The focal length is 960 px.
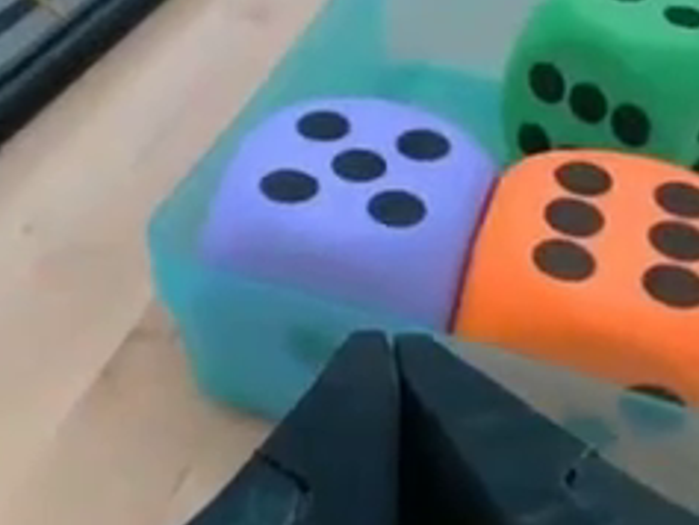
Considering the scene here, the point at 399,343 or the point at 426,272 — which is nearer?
the point at 399,343

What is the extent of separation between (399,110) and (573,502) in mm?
255

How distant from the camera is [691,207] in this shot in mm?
280

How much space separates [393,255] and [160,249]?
0.072 meters

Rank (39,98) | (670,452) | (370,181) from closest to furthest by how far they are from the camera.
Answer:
(670,452)
(370,181)
(39,98)

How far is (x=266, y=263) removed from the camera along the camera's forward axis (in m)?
0.273

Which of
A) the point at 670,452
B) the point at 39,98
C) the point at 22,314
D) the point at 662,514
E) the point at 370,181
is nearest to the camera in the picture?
the point at 662,514

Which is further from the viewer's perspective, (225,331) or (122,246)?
(122,246)

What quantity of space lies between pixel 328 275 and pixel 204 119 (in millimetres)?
206

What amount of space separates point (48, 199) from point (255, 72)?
0.132m

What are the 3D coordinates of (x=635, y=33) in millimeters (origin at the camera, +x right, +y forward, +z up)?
(103, 345, 83)

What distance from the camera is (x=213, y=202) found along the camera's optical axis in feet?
0.933

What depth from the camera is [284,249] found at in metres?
0.269

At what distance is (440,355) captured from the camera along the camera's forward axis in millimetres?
101

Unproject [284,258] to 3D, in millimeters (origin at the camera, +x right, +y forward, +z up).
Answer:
(-19, 270, 2)

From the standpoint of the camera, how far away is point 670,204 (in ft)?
0.920

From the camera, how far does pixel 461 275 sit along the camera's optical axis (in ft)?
0.896

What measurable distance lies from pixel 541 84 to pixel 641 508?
316 mm

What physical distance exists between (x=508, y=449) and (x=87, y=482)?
0.822 ft

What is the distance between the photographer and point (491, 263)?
0.265 m

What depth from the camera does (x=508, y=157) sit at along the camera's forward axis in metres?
0.400

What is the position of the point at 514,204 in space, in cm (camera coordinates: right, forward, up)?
(4.7, 27.9, 1.7)

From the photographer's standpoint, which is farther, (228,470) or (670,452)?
(228,470)
